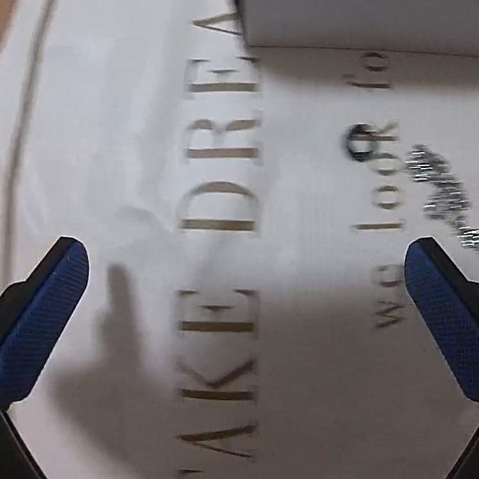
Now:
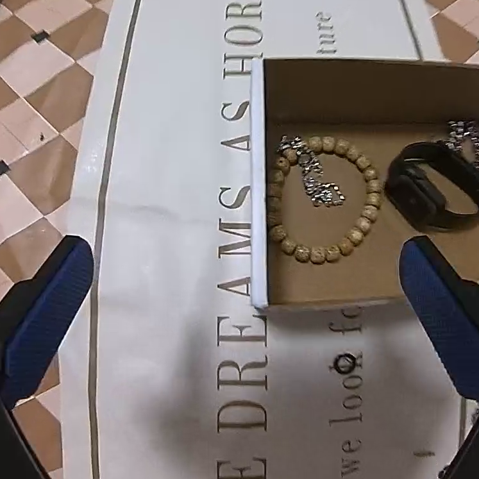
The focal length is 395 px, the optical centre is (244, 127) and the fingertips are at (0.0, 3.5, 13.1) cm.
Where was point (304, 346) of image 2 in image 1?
[313, 103]
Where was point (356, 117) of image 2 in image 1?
out of view
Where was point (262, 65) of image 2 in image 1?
out of view
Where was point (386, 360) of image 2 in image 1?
[426, 134]
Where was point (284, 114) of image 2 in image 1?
out of view
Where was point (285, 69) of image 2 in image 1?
out of view
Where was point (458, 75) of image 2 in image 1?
out of view
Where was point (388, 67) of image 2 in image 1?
out of view
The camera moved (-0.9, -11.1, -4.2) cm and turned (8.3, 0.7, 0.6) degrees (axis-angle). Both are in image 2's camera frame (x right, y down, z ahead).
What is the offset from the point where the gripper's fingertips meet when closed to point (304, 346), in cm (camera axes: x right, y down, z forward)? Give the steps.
In image 1: (313, 103)
Lens distortion: too large to triangulate
Estimated depth ≈ 19.5 cm
Right of the camera ≈ 3.4 cm
Down from the camera ≈ 12.3 cm
Offset = (right, down, depth) - fingertips = (3.4, 12.3, 19.5) - (0.0, 3.5, 13.1) = (3.4, 8.8, 6.4) cm
Between the fingers? no
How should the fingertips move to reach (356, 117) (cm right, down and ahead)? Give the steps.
In image 1: out of view, so can't triangulate
Estimated depth ≈ 24.5 cm
Right of the camera ≈ 7.2 cm
Down from the camera ≈ -0.6 cm
Offset = (right, down, depth) - fingertips = (7.2, -0.6, 24.5) - (0.0, 3.5, 13.1) = (7.2, -4.1, 11.4) cm
Between the fingers? no
